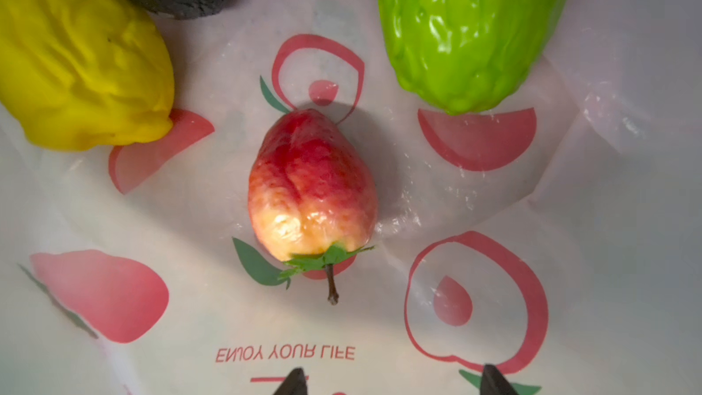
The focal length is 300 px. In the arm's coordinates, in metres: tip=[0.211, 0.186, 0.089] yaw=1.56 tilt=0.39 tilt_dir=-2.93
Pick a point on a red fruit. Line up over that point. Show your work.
Red fruit: at (311, 184)
Going straight down, the gripper lands at: (397, 290)
Error right in the image ≈ -0.035 m
Error up in the image ≈ 0.057 m
Image right, in the arm's axes = (cos(yaw), sin(yaw)) = (cos(1.56), sin(1.56)) = (0.011, 1.000)
Image up, in the arm's axes = (-sin(yaw), cos(yaw)) = (-1.000, 0.011)
Move = error right × image right + error up × image up = -0.035 × (0.011, 1.000) + 0.057 × (-1.000, 0.011) = (-0.057, -0.034) m
Goal = tip + move = (0.211, 0.186) + (-0.057, -0.034) = (0.154, 0.152) m
Distance to move = √((-0.057)² + (-0.034)²) = 0.066 m
Already lined up (within 0.02 m)? 0.066 ≥ 0.02, so no
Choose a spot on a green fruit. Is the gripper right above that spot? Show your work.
Green fruit: at (471, 21)
Going straight down, the gripper lands at: (397, 290)
Error right in the image ≈ 0.026 m
Error up in the image ≈ 0.106 m
Image right, in the arm's axes = (cos(yaw), sin(yaw)) = (cos(1.56), sin(1.56)) = (0.011, 1.000)
Image up, in the arm's axes = (-sin(yaw), cos(yaw)) = (-1.000, 0.011)
Move = error right × image right + error up × image up = 0.026 × (0.011, 1.000) + 0.106 × (-1.000, 0.011) = (-0.106, 0.027) m
Goal = tip + move = (0.211, 0.186) + (-0.106, 0.027) = (0.105, 0.213) m
Distance to move = √((-0.106)² + 0.027²) = 0.109 m
Lined up (within 0.02 m)? 0.109 ≥ 0.02, so no
